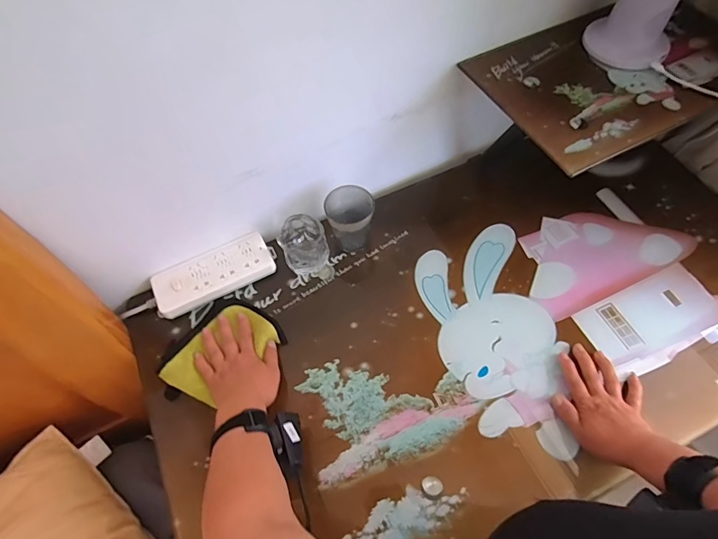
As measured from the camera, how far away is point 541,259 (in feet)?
2.31

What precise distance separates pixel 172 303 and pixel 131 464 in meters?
0.31

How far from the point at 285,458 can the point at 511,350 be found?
35.8cm

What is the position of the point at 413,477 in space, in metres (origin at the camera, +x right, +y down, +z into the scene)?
(0.071, 0.271, 0.550)

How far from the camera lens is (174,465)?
55.3 cm

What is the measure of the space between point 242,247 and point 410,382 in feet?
1.12

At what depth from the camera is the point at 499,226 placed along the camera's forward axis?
0.73 m

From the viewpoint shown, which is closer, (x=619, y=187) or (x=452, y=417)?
(x=452, y=417)

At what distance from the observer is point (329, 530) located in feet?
1.71

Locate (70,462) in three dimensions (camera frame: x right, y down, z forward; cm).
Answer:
(-45.3, 30.3, 66.2)

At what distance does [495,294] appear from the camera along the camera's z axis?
26.45 inches

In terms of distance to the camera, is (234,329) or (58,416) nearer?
(234,329)

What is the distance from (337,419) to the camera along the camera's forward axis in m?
0.59

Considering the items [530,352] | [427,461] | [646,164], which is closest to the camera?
[427,461]

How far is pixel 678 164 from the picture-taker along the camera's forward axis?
2.583 ft

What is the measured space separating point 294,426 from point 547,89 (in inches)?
22.25

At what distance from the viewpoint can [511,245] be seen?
28.12 inches

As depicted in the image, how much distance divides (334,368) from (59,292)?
371mm

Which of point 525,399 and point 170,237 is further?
point 170,237

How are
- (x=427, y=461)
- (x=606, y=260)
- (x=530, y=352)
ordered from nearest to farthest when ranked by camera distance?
(x=427, y=461) < (x=530, y=352) < (x=606, y=260)

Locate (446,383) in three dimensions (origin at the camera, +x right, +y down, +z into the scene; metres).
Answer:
(0.125, 0.164, 0.608)

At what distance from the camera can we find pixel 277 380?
22.70 inches

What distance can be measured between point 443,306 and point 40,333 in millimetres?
573
